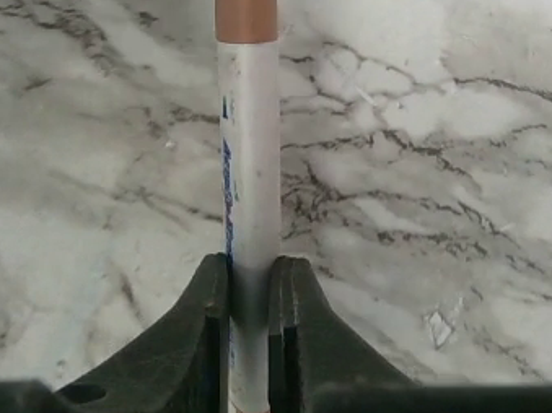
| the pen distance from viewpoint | 13 cm. |
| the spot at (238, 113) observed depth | 13 cm. |
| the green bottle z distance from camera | Can't see any green bottle. |
